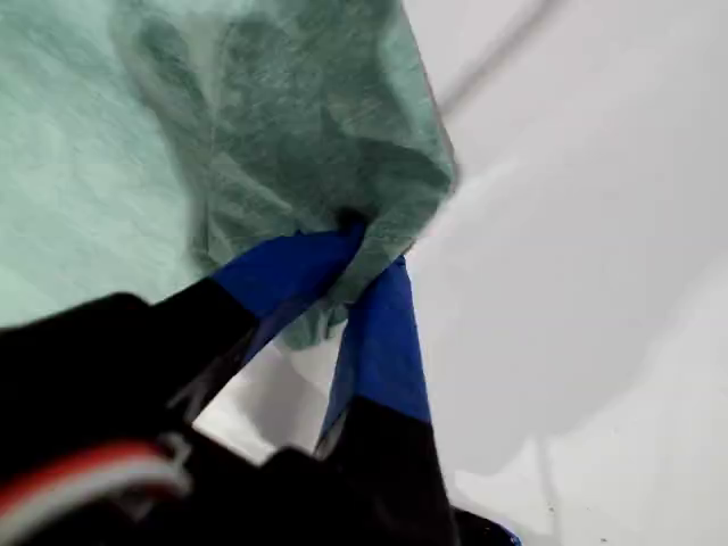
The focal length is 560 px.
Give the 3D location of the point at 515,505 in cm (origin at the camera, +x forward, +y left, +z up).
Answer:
(26.2, -7.3, -10.8)

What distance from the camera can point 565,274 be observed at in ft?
0.611

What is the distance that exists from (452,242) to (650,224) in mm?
60

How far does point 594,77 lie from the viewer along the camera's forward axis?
152mm

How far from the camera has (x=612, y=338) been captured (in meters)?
0.197

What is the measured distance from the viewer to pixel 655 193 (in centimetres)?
16.6

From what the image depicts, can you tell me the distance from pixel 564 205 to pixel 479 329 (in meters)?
0.057

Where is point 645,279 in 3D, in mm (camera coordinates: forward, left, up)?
(182, -92, -2)

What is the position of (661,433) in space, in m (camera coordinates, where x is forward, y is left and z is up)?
(0.219, -0.117, -0.062)

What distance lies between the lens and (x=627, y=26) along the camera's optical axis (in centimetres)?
14.4

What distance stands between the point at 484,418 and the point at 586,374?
0.047 meters

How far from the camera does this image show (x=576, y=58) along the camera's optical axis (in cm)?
15.0

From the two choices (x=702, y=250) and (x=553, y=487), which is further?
(x=553, y=487)

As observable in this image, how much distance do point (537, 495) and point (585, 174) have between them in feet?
0.518

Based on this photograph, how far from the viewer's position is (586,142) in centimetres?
16.2

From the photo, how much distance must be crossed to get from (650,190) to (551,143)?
0.033 meters

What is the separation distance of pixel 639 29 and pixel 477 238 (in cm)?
7.3

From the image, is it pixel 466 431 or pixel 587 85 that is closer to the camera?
pixel 587 85

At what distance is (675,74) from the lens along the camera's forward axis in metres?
0.148

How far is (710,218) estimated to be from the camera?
0.547 feet

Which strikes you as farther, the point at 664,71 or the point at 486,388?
the point at 486,388
